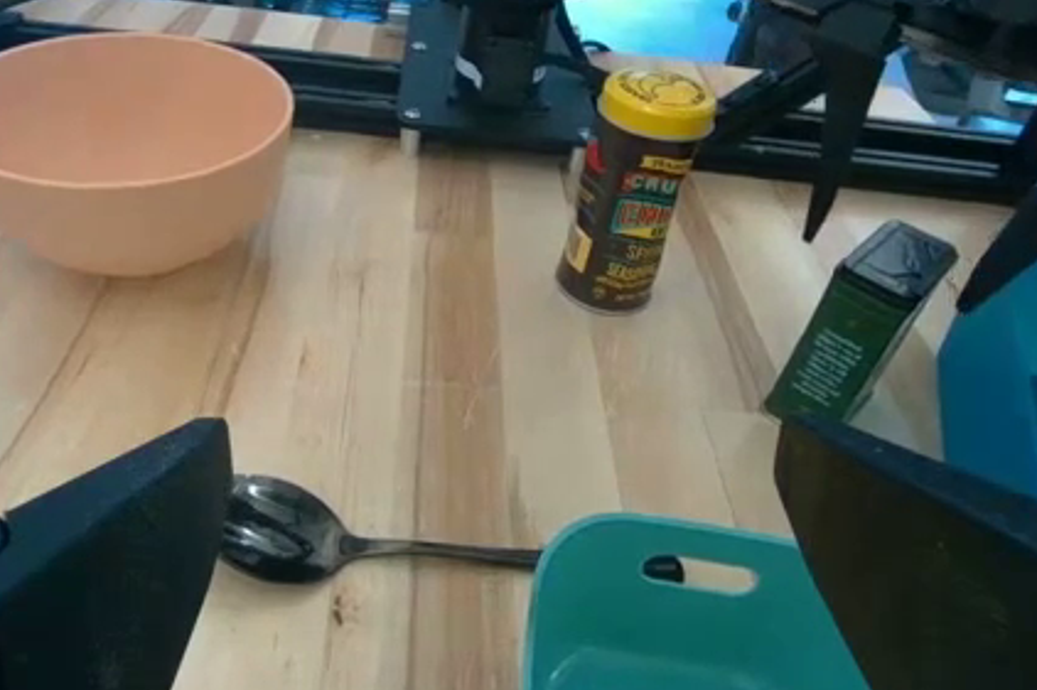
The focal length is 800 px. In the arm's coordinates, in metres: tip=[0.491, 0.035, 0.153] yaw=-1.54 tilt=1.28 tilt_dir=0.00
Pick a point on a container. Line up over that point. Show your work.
Container: pixel (861, 320)
Spot straight below the gripper: below the picture
Offset right in the picture ≈ 0.157 m
Offset up in the picture ≈ 0.166 m
Picture right, in the arm's axes = (cos(yaw), sin(yaw)) = (cos(-1.54), sin(-1.54)) = (0.031, -1.000)
Picture up, in the arm's axes = (-sin(yaw), cos(yaw)) = (1.000, 0.031)
Move = offset right · picture right + offset up · picture up = 0.157 · (0.031, -1.000) + 0.166 · (1.000, 0.031) = (0.171, -0.152) m
Goal = tip + move = (0.491, 0.035) + (0.171, -0.152) = (0.662, -0.117) m
Distance to move = √(0.171² + (-0.152)²) = 0.229 m
Lined up before moving (within 0.02 m)? 0.229 ≥ 0.02, so no
